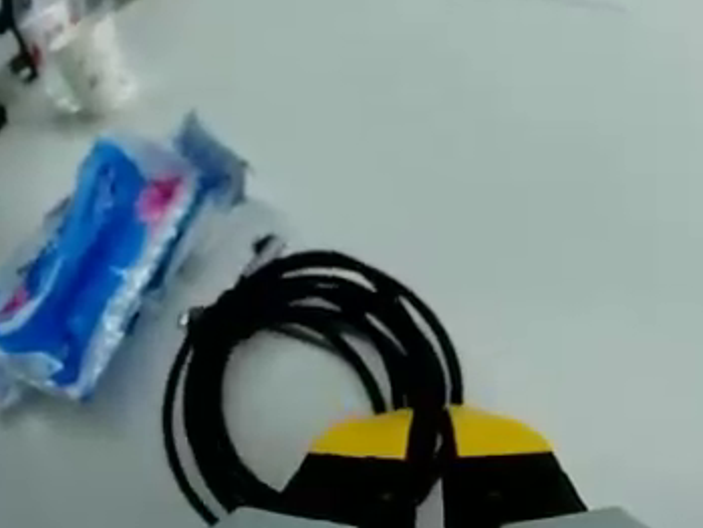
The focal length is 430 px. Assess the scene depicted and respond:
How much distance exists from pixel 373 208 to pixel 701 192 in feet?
0.554

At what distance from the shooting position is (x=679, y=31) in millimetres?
244

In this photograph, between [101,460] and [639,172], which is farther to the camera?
[639,172]

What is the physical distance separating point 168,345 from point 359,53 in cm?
23.4

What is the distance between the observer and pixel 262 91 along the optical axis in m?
0.279

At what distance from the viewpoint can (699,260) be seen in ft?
0.469

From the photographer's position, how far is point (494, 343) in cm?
15.0

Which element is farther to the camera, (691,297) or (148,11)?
(148,11)

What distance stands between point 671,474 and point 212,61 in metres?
0.408

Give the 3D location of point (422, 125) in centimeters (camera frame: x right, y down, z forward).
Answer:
(3.8, -7.6, 22.4)

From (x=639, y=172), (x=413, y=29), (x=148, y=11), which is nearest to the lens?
(x=639, y=172)

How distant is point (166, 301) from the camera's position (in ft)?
0.632

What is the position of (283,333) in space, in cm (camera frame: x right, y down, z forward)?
(-2.8, 2.8, 17.1)

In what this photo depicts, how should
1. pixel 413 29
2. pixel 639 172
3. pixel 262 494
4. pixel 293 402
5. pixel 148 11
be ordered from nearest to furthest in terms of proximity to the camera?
pixel 262 494
pixel 293 402
pixel 639 172
pixel 413 29
pixel 148 11

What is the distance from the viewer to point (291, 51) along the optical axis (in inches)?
12.07

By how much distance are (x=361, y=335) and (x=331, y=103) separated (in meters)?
0.156

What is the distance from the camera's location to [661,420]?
0.381 ft

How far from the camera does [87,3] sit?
0.994m

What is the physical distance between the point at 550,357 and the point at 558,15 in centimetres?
29.1

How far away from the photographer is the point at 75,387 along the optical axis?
0.149m

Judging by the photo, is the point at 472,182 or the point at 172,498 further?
the point at 472,182

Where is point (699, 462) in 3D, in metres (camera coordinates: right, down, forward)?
(0.118, 0.077, 0.102)

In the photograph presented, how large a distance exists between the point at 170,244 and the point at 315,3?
0.994ft
